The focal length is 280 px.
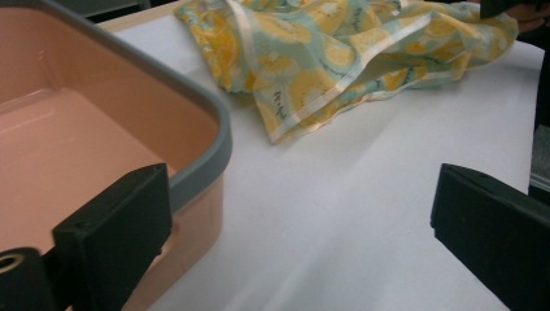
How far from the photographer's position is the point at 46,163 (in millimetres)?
222

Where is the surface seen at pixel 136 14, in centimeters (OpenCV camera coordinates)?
(-21.2, -21.6, 42.8)

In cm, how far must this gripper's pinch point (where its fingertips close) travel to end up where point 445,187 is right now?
5.1

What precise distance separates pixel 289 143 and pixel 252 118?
0.048 m

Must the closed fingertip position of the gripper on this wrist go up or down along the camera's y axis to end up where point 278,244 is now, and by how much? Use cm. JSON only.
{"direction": "down", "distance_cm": 5.3}

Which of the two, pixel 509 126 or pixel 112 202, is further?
pixel 509 126

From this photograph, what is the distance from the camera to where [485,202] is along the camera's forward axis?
69mm

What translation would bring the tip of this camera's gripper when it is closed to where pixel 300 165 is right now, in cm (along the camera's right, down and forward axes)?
(1.2, 0.1, 12.7)

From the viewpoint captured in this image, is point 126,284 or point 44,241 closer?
point 126,284

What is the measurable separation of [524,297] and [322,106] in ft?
0.667

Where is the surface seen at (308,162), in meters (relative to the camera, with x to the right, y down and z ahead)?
(0.028, 0.006, 0.243)

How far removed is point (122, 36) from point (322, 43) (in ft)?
0.925

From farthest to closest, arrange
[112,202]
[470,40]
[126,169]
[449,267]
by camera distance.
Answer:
[470,40], [126,169], [449,267], [112,202]

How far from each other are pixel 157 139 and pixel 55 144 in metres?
0.098

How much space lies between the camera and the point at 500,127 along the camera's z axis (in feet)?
0.961

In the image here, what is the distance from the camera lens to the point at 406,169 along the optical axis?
245 millimetres

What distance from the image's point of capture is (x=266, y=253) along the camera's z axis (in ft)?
0.609

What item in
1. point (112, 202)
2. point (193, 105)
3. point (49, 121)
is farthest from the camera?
point (49, 121)

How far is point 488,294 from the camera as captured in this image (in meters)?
0.176

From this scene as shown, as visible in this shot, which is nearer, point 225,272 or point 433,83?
point 225,272

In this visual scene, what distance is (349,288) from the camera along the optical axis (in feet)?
0.569

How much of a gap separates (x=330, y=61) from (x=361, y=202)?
0.128 meters

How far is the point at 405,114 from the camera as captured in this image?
0.970ft

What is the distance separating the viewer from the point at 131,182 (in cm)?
7.3

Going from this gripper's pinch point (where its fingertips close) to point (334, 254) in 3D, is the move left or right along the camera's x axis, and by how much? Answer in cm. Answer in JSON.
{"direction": "right", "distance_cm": 3.0}

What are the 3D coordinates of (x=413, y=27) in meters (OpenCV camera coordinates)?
(0.143, -0.133, 0.289)
